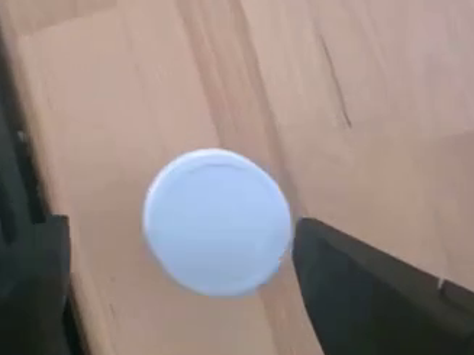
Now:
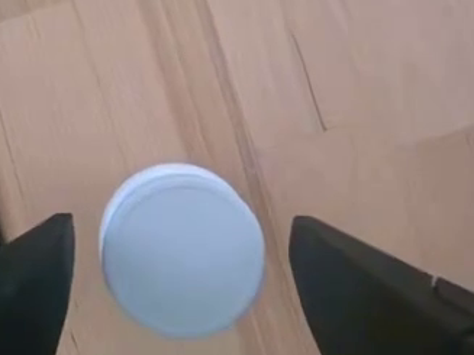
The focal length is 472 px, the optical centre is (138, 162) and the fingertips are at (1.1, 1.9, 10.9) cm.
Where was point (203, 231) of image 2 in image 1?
[236, 204]
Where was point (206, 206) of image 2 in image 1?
[239, 182]
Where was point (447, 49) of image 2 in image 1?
[468, 51]
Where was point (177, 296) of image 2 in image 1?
[213, 260]
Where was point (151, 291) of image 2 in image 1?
[190, 255]
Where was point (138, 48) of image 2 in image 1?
[177, 48]
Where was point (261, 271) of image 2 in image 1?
[287, 243]
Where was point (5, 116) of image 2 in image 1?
[56, 109]
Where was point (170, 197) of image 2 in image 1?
[208, 173]
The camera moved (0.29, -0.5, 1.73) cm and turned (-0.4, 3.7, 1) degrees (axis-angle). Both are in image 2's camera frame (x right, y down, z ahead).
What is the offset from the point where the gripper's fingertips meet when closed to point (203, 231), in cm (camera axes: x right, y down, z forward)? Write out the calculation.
Match in image 1: (236, 204)
Lens distortion: small
Corrected for the turn = (236, 204) rotated by (0.4, -3.7, -1) degrees = (205, 199)
Shift in y = 199 - 231 = -32 px
Pixels from centre = 199 - 162 = 37 px
Depth = (focal length * move down - pixels from centre * move ahead) / shift = (472 * (-0.5) - 37 * 1.73) / (-32) = (-236 - 64.01) / (-32) = -300.01 / (-32) = 9.4 cm
Right of the camera = (x - centre x) * depth / focal length = (203 - 138) * 9.4 / 472 = 1.3 cm
Down from the camera = (y - centre y) * depth / focal length = (231 - 162) * 9.4 / 472 = 1.4 cm
From the fingertips = (right, down, depth) - fingertips = (1.3, 1.4, 9.4) - (1.1, 1.9, 10.9) = (0.2, -0.5, -1.5) cm
Is that point where the fingertips would close? yes
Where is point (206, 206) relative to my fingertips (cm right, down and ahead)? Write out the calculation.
Match in image 1: (239, 182)
Lens distortion: small
Corrected for the turn = (239, 182) rotated by (0.4, -3.7, -1) degrees = (208, 177)
Shift in y = 177 - 206 = -29 px
Pixels from centre = 177 - 162 = 15 px
Depth = (focal length * move down - pixels from centre * move ahead) / shift = (472 * (-0.5) - 15 * 1.73) / (-29) = (-236 - 25.95) / (-29) = -261.95 / (-29) = 9.0 cm
Right of the camera = (x - centre x) * depth / focal length = (206 - 138) * 9.0 / 472 = 1.3 cm
Down from the camera = (y - centre y) * depth / focal length = (206 - 162) * 9.0 / 472 = 0.8 cm
From the fingertips = (right, down, depth) - fingertips = (1.3, 0.8, 9.0) - (1.1, 1.9, 10.9) = (0.2, -1.1, -1.9) cm
Is that point where the fingertips would close? maybe
